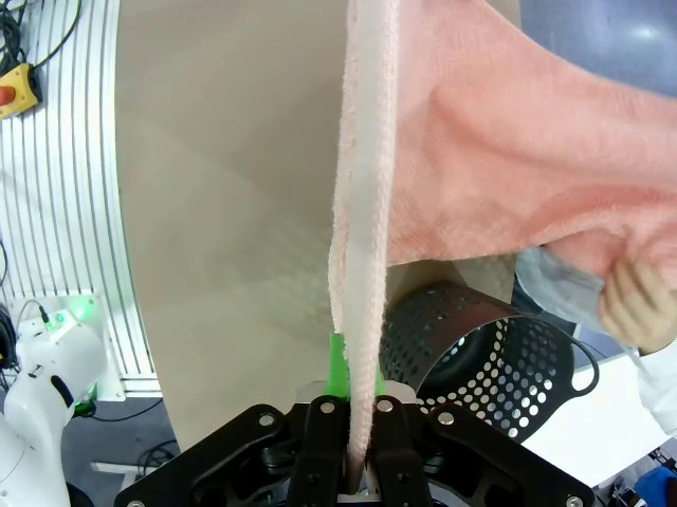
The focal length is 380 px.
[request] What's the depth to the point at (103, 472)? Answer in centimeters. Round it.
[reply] 165 cm
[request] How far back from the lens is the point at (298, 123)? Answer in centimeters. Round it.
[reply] 47 cm
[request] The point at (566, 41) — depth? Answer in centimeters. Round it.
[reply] 137 cm
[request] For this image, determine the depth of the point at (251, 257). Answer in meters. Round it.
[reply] 0.51 m
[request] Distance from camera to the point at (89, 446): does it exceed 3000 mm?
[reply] No
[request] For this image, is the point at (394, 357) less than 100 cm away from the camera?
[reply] Yes
